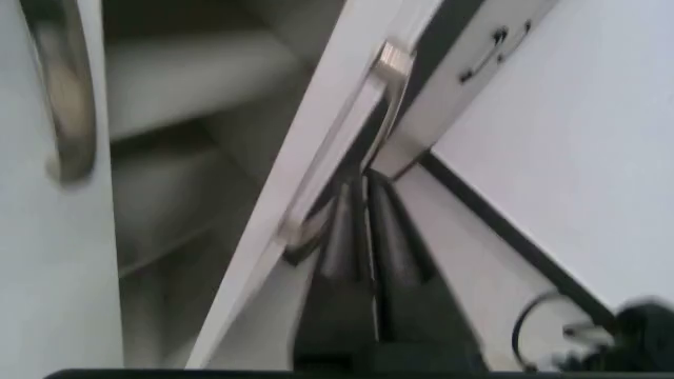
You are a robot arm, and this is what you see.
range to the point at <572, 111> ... 34.5 inches
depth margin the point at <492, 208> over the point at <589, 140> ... 8.6 inches
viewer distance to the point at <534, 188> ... 39.3 inches
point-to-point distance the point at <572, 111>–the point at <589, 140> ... 3.4 inches
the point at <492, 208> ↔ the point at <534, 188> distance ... 5.5 inches
